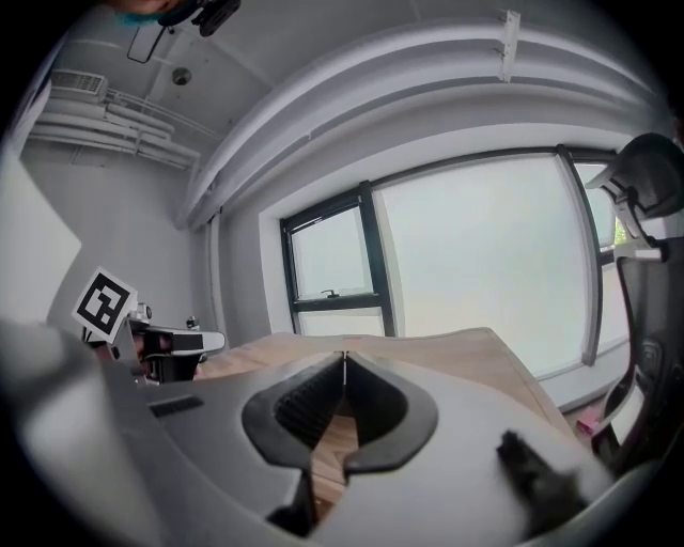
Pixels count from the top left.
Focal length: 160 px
### What's the spatial distance between the point at (x=415, y=370) and the point at (x=306, y=159)?
1: 142.0 cm
2: 73.6 cm
1

### Estimate depth: the point at (x=306, y=159).
1: 108.8 cm
2: 225.7 cm
1

### what's the real distance the point at (x=331, y=343) to the point at (x=307, y=234)
1: 105.5 cm
2: 68.9 cm
1

### Where along the depth axis is the point at (x=415, y=370), counting from the camera?
1: 7.6 cm
2: 5.1 cm
1

### How far into the scene is the point at (x=330, y=260), counting from the camera?
1: 140.4 cm
2: 71.0 cm
1

### Tell me the distance from the viewpoint to the point at (x=457, y=307).
1: 45.1 cm
2: 21.2 cm
3: 10.0 cm
4: 96.0 cm
4

